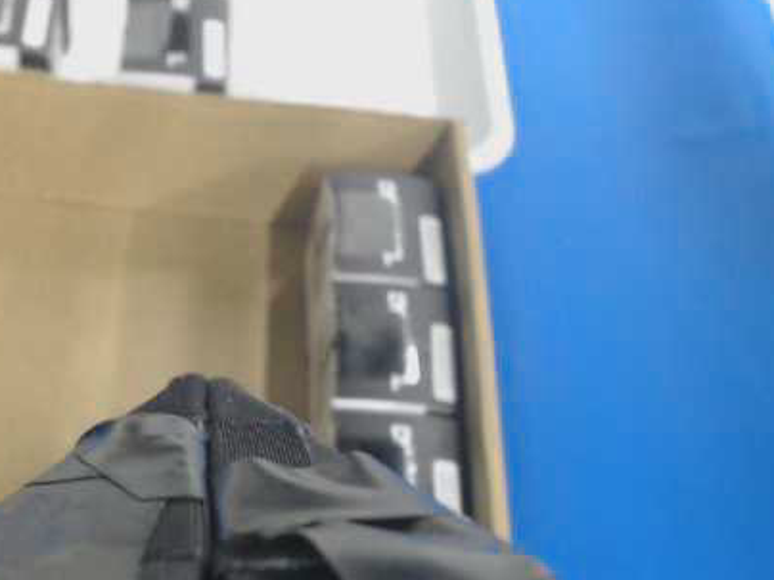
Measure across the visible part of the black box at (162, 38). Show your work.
Real size: about 5.3 cm
Opposite edges: (125, 37), (227, 42)
Size in pixels = sqrt((227 - 125)^2 + (42 - 37)^2) = 102 px
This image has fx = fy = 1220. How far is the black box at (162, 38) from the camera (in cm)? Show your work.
Depth = focal length * real size / size in pixels = 1220 * 5.3 / 102 = 63.4 cm
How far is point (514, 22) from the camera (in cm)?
69.5
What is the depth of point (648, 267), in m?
0.585
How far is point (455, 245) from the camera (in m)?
0.496
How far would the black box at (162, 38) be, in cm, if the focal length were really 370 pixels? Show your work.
Depth = focal length * real size / size in pixels = 370 * 5.3 / 102 = 19.2 cm
